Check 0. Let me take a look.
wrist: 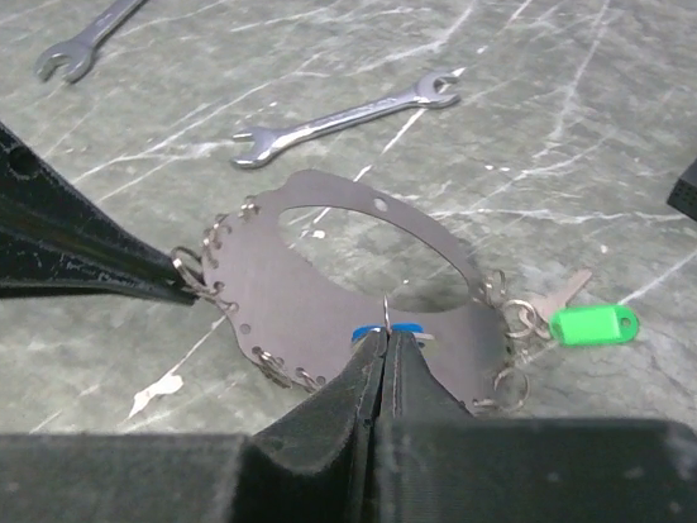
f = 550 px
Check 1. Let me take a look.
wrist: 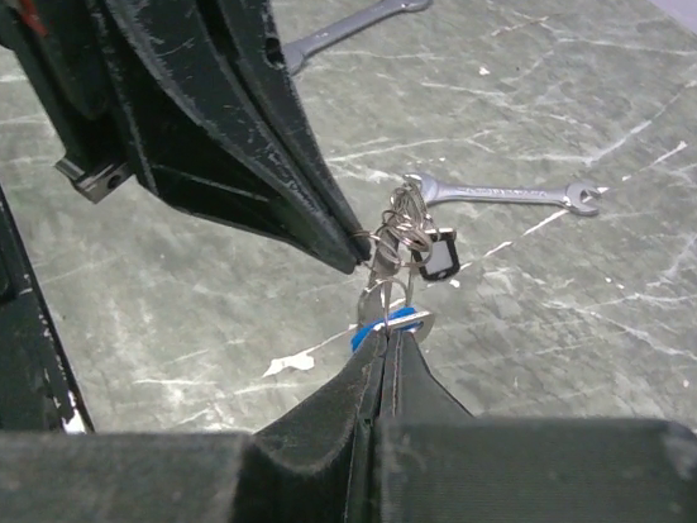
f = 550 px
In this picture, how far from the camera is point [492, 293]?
About 40.2 cm.
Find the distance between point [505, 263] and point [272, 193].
Somewhere around 26.6 cm.
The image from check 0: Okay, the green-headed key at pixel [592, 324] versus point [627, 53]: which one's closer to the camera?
The closer one is the green-headed key at pixel [592, 324].
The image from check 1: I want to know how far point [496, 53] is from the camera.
Point [496, 53] sits about 56.7 cm away.
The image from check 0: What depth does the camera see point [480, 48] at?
Looks like 42.2 cm.
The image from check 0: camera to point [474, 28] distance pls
Depth: 43.5 cm.
